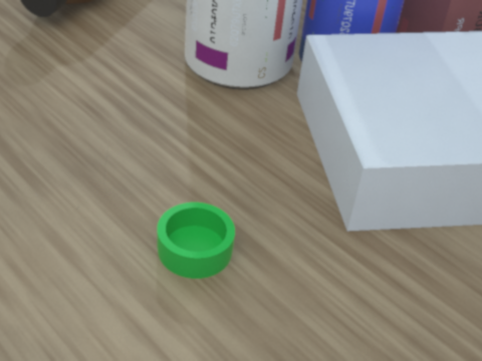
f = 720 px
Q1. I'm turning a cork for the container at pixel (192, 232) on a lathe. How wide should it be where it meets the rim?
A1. 2.7 centimetres.

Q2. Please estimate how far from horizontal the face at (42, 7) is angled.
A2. 90 deg.

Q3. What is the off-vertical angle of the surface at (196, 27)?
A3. 0 deg.

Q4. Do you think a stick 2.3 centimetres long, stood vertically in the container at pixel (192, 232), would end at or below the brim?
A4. Nope.

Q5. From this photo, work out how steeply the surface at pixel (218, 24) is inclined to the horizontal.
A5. 90 deg.

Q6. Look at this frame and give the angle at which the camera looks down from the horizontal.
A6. 41 deg.

